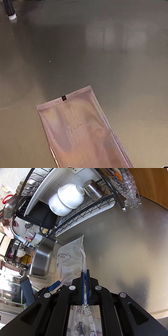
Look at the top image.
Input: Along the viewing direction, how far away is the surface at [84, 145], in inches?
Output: 5.7
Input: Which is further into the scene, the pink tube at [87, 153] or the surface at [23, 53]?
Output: surface at [23, 53]
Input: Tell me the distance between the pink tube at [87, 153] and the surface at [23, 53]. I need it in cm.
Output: 15.1
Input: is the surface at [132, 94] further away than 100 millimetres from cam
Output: Yes
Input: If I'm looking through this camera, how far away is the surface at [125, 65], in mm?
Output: 198
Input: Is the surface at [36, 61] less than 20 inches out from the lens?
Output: Yes
